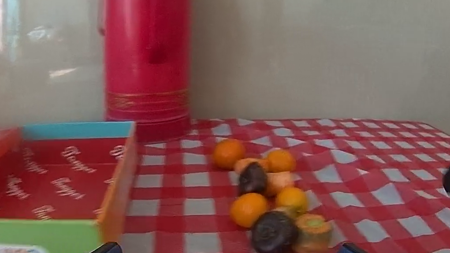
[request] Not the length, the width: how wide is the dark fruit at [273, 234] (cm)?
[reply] 3.7
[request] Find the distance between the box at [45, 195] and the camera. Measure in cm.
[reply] 32.7
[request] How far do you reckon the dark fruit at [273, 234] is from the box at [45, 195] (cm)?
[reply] 25.2
